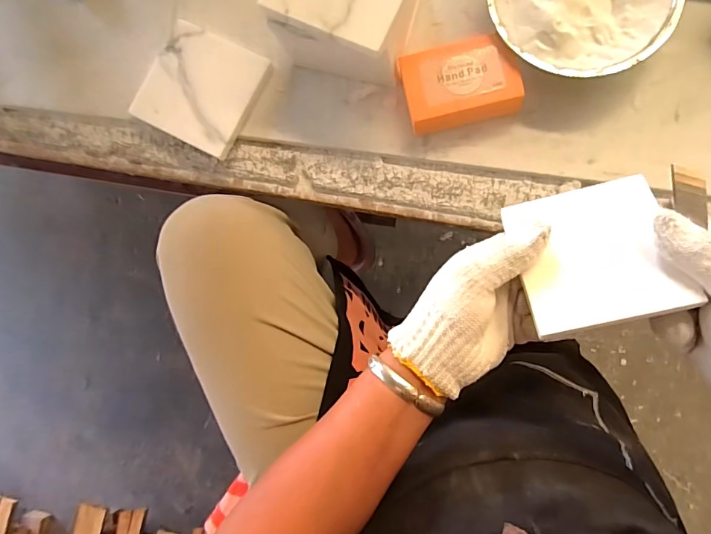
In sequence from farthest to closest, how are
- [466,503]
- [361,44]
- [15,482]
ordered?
[15,482] > [361,44] > [466,503]

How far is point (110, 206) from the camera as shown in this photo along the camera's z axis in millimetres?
1420

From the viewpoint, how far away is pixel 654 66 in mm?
353

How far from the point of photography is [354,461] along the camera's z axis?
0.275 meters

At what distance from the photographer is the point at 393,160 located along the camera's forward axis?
15.76 inches

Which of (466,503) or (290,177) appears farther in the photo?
(290,177)

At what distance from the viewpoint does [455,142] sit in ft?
1.242

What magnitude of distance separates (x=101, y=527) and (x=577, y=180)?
4.570 ft

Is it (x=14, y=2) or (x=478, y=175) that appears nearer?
(x=478, y=175)

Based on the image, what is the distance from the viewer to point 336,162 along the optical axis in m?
0.407

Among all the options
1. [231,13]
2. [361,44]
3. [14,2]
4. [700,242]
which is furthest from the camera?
[14,2]

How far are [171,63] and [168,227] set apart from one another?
15.5 centimetres

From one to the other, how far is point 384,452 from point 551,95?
323mm

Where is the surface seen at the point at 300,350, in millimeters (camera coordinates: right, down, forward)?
(-46, 75, 380)

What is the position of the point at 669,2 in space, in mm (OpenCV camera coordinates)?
(249, -207, 325)

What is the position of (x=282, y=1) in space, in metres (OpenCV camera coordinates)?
(-0.050, -0.192, 0.332)

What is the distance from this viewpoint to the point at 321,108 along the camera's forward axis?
40.5 centimetres

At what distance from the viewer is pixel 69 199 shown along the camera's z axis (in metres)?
1.413

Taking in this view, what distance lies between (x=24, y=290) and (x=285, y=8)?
152.5 cm

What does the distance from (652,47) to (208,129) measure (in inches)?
14.86

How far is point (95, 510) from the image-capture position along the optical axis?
1.161 meters

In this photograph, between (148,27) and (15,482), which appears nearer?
(148,27)

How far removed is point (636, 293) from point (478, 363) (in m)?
0.111
